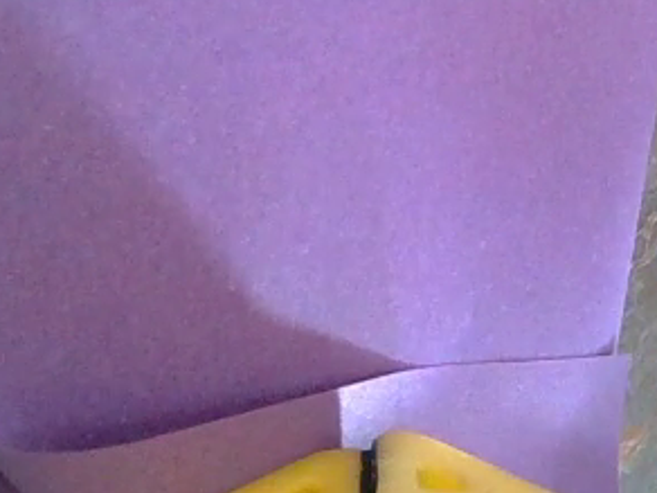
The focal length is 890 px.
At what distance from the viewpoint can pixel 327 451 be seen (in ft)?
0.298

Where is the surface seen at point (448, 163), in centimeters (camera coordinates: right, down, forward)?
(1.4, -0.9, 9.9)

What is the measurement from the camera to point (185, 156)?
0.075 metres

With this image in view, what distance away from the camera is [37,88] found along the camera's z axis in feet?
0.213

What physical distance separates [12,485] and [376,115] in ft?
0.153

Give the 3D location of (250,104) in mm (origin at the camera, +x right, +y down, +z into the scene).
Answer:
(-7, -13, 79)

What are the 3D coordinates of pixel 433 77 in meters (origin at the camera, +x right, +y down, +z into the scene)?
(0.011, -0.018, 0.094)

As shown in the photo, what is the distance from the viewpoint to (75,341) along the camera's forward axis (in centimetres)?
7.2

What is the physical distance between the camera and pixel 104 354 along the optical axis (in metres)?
0.074

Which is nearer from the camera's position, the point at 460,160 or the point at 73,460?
the point at 73,460

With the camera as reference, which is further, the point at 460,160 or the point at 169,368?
the point at 460,160

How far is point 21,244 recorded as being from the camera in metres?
0.067

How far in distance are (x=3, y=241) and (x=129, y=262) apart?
11 mm

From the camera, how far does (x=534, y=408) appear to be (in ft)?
0.390

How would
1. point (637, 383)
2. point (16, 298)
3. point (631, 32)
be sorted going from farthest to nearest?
point (637, 383) > point (631, 32) > point (16, 298)

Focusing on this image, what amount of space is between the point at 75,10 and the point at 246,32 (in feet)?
0.053

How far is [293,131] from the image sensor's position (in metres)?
0.083

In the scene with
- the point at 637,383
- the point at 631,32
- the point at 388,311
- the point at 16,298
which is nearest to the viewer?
the point at 16,298

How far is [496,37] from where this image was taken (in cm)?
10.0

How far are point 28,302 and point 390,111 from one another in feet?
0.134

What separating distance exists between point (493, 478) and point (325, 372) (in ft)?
0.066

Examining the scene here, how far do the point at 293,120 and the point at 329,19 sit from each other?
1.0 cm
